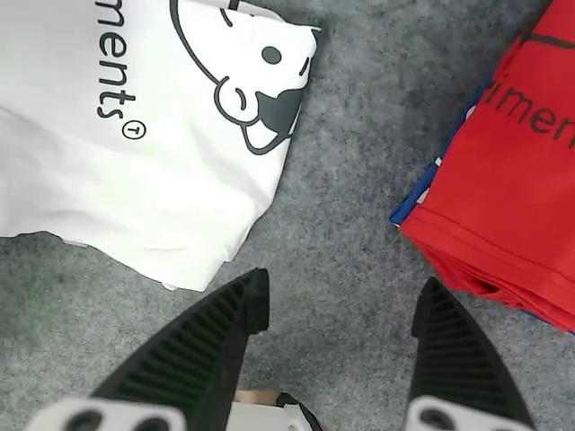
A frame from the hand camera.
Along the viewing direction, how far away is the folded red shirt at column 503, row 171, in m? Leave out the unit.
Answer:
0.206
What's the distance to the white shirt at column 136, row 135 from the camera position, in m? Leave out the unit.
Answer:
0.226
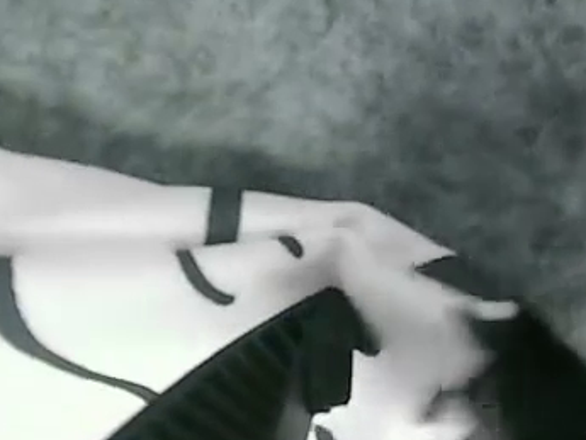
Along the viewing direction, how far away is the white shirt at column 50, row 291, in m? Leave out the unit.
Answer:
0.123
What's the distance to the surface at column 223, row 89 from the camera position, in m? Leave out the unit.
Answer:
0.113
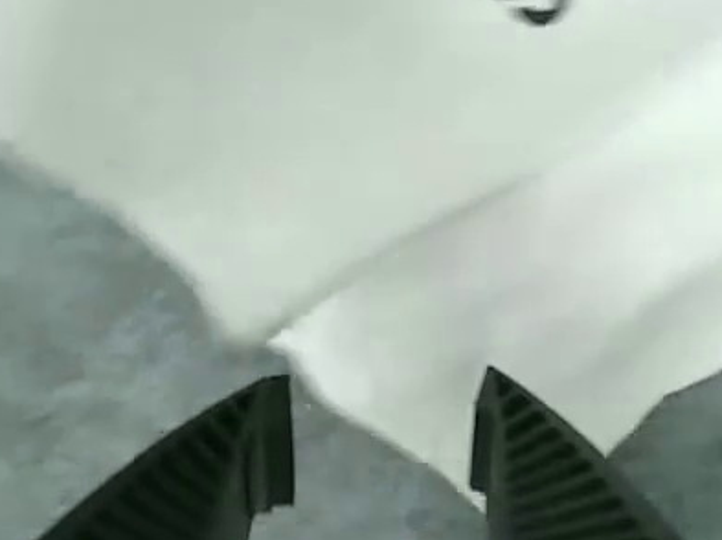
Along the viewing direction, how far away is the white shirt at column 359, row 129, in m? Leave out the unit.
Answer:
0.140
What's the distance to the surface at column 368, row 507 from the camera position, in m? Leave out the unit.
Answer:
0.187
